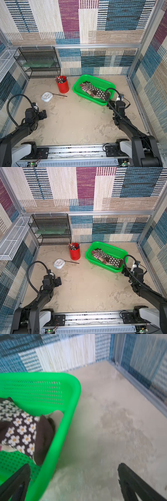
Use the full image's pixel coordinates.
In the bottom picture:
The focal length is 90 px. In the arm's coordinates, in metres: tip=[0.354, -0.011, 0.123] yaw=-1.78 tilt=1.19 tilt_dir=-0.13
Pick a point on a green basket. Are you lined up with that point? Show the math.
Green basket: pixel (69, 415)
Where the gripper would land if it went straight down: (84, 486)
Offset right in the picture ≈ -0.011 m
Offset up in the picture ≈ 0.080 m
Picture right, in the arm's axes = (cos(yaw), sin(yaw)) = (cos(-1.78), sin(-1.78)) = (-0.208, -0.978)
Picture up, in the arm's axes = (-sin(yaw), cos(yaw)) = (0.978, -0.208)
Move = offset right × picture right + offset up × picture up = -0.011 × (-0.208, -0.978) + 0.080 × (0.978, -0.208) = (0.081, -0.006) m
Target = tip + move = (0.354, -0.011) + (0.081, -0.006) = (0.435, -0.017) m
Length of the move = √(0.081² + (-0.006)²) = 0.081 m
Lined up (within 0.02 m)? 0.081 ≥ 0.02, so no
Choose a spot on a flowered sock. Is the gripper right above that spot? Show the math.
Flowered sock: pixel (20, 429)
Where the gripper would land if it went straight down: (84, 486)
Offset right in the picture ≈ -0.133 m
Offset up in the picture ≈ 0.092 m
Picture right, in the arm's axes = (cos(yaw), sin(yaw)) = (cos(-1.78), sin(-1.78)) = (-0.208, -0.978)
Picture up, in the arm's axes = (-sin(yaw), cos(yaw)) = (0.978, -0.208)
Move = offset right × picture right + offset up × picture up = -0.133 × (-0.208, -0.978) + 0.092 × (0.978, -0.208) = (0.118, 0.111) m
Target = tip + move = (0.354, -0.011) + (0.118, 0.111) = (0.472, 0.100) m
Length of the move = √(0.118² + 0.111²) = 0.162 m
Lined up (within 0.02 m)? 0.162 ≥ 0.02, so no
